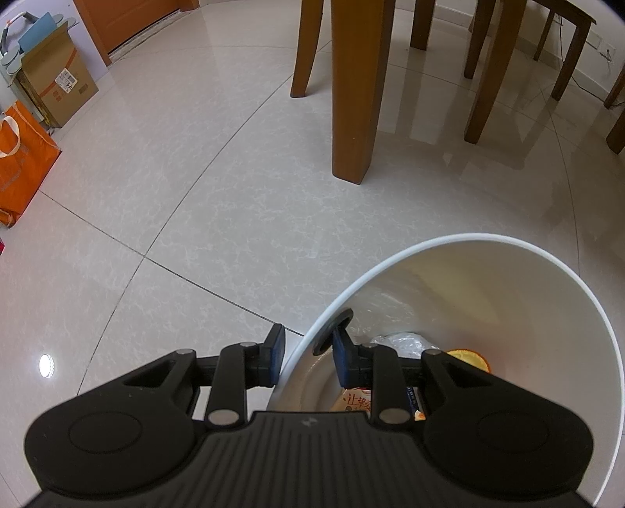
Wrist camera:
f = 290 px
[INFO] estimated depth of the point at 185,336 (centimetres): 38.8
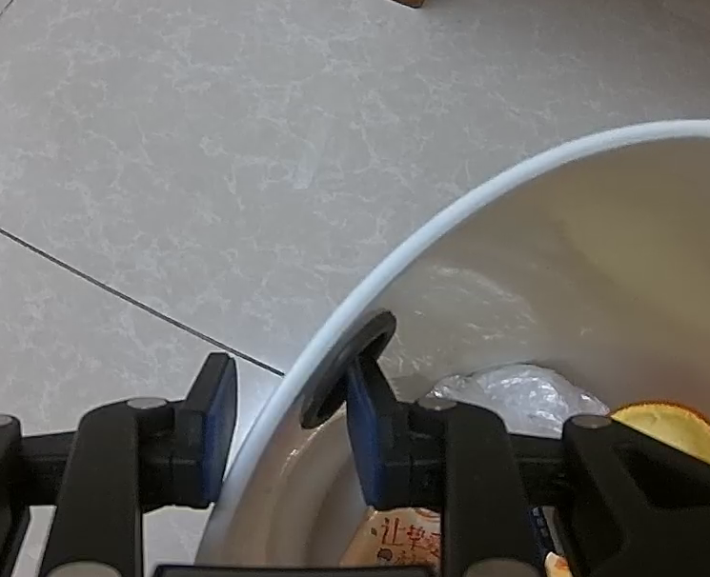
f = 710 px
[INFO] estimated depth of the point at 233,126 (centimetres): 43.3
